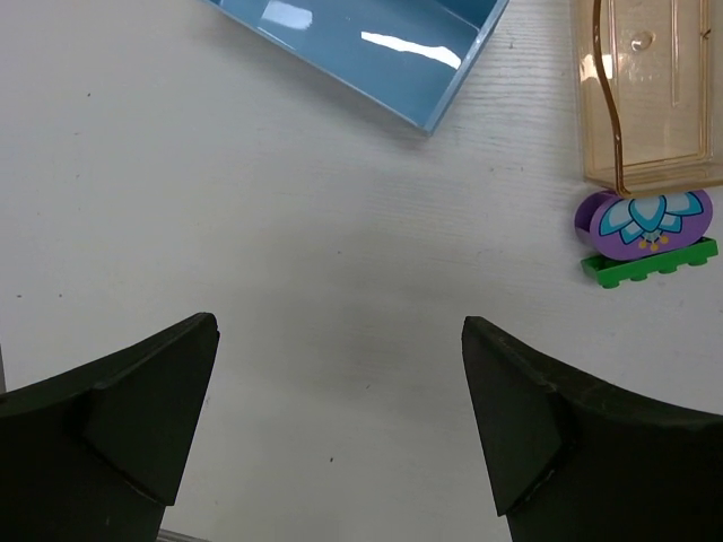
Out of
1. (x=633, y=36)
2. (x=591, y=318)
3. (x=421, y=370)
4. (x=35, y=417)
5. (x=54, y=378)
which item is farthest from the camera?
(x=421, y=370)

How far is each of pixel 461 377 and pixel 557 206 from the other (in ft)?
0.45

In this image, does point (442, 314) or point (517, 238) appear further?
point (442, 314)

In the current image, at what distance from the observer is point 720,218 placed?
0.27 meters

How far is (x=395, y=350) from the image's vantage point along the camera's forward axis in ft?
1.09

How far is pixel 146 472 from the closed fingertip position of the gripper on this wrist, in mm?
70

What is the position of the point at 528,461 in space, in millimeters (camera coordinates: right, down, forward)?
(37, 39, 93)

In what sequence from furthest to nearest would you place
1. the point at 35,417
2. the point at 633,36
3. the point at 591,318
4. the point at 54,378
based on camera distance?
the point at 591,318
the point at 633,36
the point at 54,378
the point at 35,417

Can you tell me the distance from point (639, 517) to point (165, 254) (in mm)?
344

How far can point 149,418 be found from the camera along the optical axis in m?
0.10

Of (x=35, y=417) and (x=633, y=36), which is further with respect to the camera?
(x=633, y=36)

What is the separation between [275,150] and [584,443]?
0.921 feet

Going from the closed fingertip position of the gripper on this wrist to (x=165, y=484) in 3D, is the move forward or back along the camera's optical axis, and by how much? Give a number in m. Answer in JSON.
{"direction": "back", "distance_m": 0.037}

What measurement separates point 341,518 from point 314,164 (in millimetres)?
297

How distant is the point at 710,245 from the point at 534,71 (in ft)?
0.47

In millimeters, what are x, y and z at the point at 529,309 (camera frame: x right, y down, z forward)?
(122, 24, 306)

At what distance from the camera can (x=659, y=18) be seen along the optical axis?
0.819ft

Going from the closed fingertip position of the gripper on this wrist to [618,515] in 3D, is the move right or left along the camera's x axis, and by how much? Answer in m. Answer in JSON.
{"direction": "right", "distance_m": 0.045}

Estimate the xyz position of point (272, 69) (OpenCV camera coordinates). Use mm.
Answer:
(-54, -138, 296)

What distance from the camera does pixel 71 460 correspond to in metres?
0.08

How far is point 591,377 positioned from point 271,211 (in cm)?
26.4

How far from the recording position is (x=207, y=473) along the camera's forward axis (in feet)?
1.29

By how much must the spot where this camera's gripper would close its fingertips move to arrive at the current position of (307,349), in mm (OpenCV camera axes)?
(-30, 41, 195)

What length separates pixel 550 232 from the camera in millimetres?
291

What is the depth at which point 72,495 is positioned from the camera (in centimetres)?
7.6

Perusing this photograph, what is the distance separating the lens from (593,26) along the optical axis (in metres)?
0.22

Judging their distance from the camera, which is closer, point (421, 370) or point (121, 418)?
point (121, 418)
